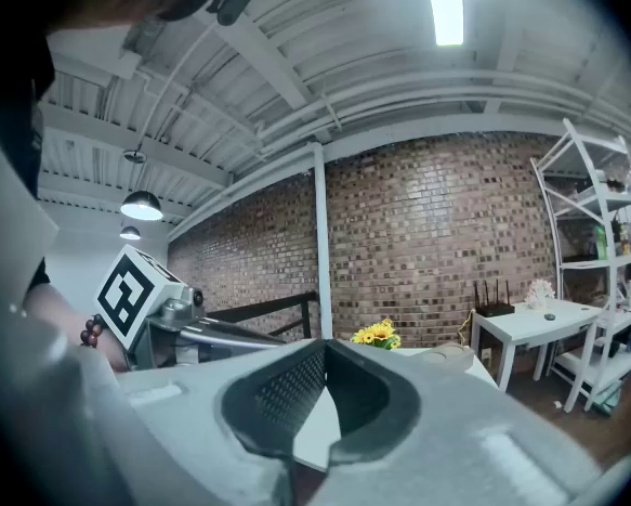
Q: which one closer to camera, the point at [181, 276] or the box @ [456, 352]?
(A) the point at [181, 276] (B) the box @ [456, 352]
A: B
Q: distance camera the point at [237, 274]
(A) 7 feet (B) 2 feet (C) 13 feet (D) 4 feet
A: A
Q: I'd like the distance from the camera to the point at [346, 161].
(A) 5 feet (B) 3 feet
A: A
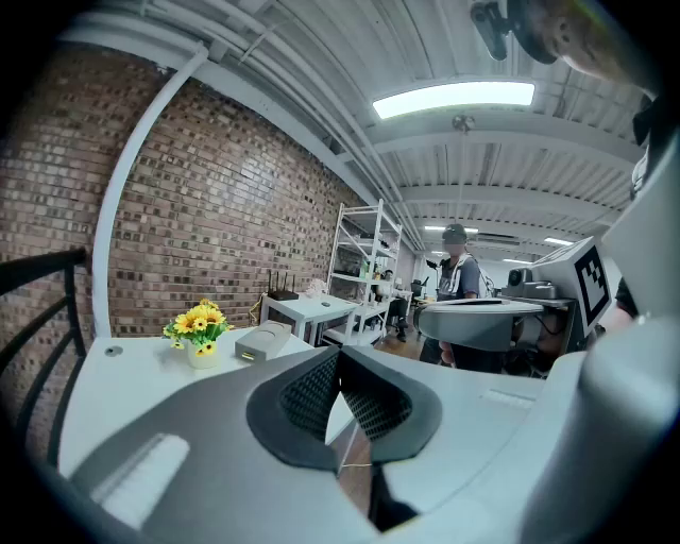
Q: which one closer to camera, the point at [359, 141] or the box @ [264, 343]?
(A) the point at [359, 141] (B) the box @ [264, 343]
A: B
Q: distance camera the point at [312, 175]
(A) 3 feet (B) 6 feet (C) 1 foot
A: B
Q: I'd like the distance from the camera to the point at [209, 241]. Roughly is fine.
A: 3 feet
